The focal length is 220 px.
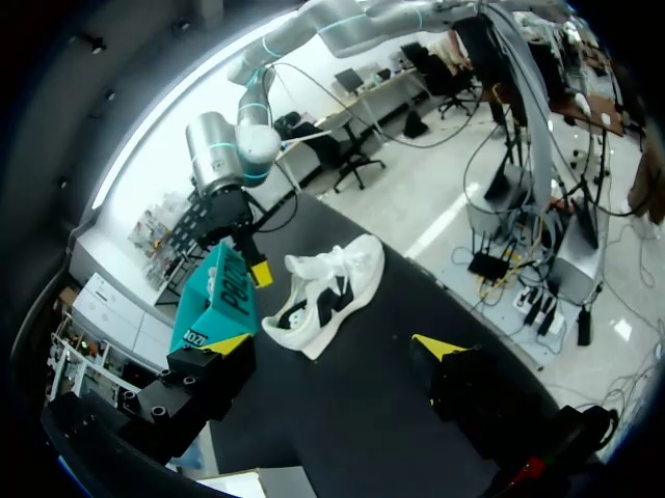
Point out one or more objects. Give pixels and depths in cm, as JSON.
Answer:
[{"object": "shoe", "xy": [327, 296], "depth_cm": 37.4}, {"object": "shoebox", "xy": [213, 301], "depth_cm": 49.0}]

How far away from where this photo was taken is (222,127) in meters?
0.35

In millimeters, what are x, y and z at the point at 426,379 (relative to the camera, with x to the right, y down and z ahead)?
(42, 57, 81)

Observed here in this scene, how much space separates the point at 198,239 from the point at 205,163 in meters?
0.14

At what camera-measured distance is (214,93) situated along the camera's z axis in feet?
7.06

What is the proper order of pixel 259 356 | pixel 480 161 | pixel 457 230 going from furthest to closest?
pixel 480 161
pixel 457 230
pixel 259 356

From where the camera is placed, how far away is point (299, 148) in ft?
10.07

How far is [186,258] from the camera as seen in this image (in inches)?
96.16

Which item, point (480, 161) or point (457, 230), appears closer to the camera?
point (457, 230)

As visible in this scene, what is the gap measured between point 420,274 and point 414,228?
1.24 metres

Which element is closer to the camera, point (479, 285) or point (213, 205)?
point (213, 205)

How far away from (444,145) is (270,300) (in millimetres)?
2335

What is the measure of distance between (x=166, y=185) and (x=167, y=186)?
25 millimetres

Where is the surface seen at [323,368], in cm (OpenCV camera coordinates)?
(-1.8, 21.8, 37.9)

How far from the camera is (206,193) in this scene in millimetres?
343

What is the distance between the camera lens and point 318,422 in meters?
0.30

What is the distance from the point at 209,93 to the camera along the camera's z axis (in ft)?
6.95

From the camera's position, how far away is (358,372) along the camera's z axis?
0.34 meters
